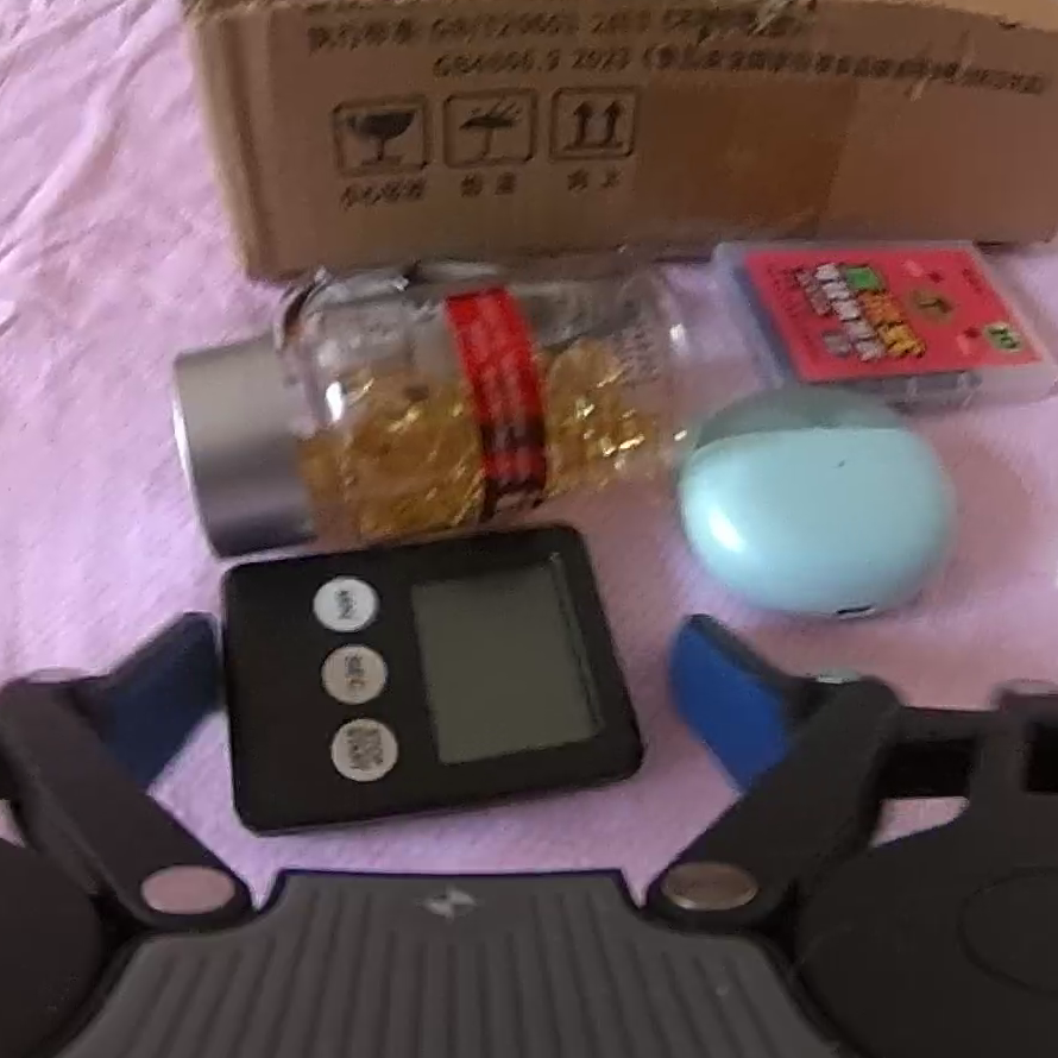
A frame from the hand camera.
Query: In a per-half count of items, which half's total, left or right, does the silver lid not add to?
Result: right
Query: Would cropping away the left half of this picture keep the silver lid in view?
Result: no
